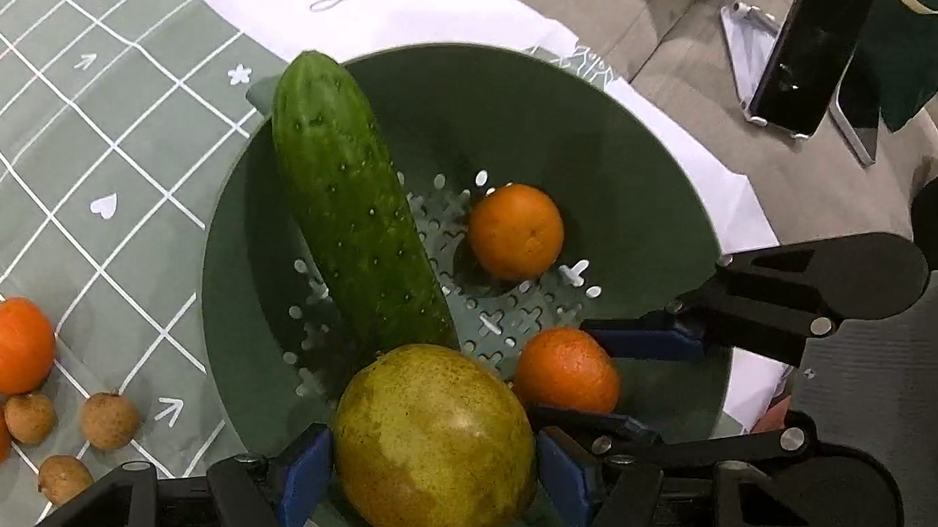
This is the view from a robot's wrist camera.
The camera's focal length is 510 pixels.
<question>will need to grip the loose orange seen at x=516, y=231, how wide is it</question>
<answer>Roughly 0.044 metres.</answer>
<question>Of the yellow-green pear seen at x=437, y=450 and the green strainer bowl seen at x=609, y=145, which one is farther from the camera?</question>
<answer>The green strainer bowl.</answer>
<question>What's nearer the camera in this picture, the cucumber seen at x=355, y=207 or the stand seen at x=750, y=53?</question>
<answer>The cucumber.</answer>
